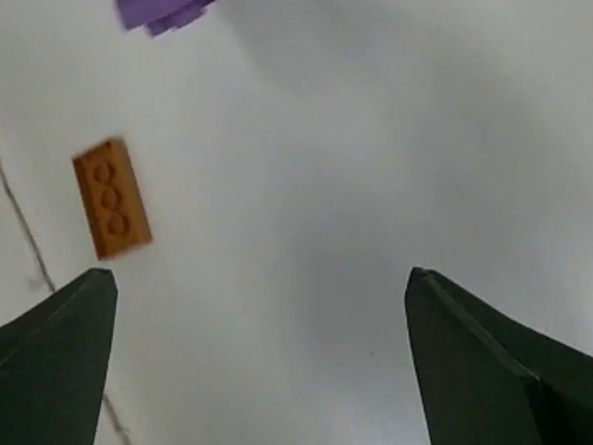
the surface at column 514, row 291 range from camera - 286 millimeters
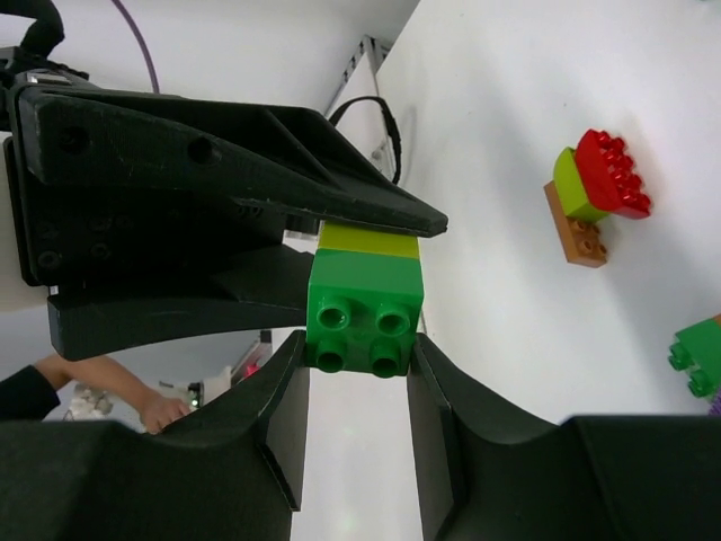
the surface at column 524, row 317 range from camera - 366 millimeters
